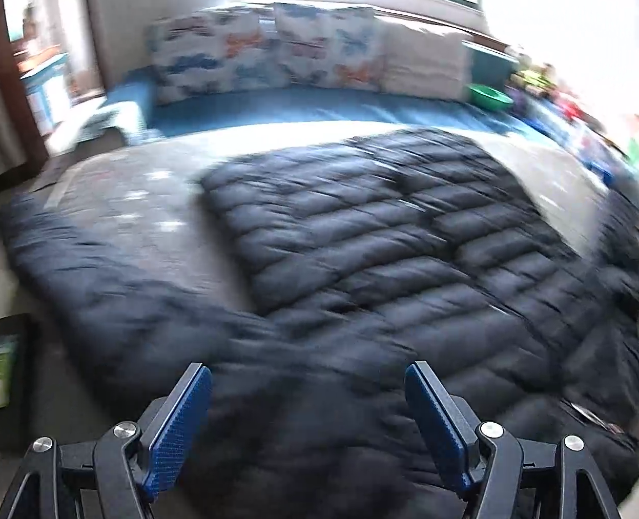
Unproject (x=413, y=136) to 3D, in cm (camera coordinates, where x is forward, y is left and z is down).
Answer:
(57.7, -18.6, -24.5)

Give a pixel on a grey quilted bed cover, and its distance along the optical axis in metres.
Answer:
(138, 212), 0.441 metres

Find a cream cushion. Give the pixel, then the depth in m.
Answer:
(425, 59), 1.615 m

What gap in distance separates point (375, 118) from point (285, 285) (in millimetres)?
1339

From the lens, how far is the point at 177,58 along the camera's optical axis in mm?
1328

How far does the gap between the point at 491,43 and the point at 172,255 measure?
2.811m

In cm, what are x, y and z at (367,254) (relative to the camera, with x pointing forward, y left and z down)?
(36.0, -5.5, -0.6)

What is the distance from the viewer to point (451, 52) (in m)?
1.608

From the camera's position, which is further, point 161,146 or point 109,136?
point 109,136

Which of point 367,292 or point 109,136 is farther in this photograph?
point 109,136

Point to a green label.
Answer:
(4, 376)

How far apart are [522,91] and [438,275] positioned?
245.0 cm

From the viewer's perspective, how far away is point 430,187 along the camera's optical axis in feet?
1.531

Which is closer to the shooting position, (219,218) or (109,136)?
(219,218)

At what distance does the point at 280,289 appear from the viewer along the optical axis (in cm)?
32.0

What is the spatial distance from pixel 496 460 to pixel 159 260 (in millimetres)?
421

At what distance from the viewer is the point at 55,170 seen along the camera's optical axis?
181.1cm

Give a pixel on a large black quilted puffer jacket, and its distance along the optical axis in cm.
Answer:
(384, 253), 36.4 cm

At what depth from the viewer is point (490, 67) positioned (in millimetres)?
1800

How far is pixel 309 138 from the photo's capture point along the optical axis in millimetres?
597

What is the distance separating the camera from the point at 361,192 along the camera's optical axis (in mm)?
436

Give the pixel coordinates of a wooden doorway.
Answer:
(14,54)
